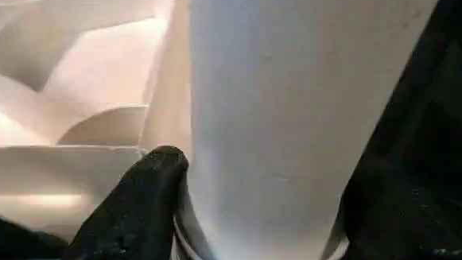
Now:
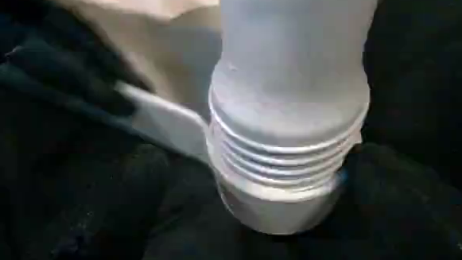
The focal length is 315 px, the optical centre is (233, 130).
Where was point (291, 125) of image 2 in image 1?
moved
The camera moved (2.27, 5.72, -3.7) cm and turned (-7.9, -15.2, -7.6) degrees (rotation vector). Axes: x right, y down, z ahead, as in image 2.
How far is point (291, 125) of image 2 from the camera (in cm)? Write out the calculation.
Match in image 1: it moved, so can't triangulate
Estimated depth ≈ 7.0 cm
